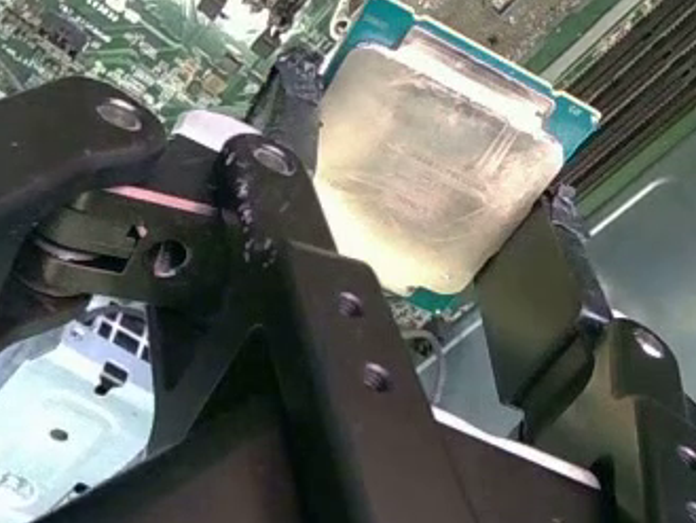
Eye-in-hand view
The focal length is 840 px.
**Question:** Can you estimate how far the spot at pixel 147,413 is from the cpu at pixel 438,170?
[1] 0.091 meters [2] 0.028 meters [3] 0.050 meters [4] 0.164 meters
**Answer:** 4

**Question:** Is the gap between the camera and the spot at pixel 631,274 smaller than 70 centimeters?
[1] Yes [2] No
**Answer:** 1

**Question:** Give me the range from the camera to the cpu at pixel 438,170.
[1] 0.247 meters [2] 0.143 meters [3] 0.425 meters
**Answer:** 2

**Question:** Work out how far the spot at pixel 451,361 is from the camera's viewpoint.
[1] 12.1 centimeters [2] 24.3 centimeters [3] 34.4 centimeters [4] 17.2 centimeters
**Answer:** 3

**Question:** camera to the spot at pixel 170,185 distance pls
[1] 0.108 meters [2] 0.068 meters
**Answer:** 1

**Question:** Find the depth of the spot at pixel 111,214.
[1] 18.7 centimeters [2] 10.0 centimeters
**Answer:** 2

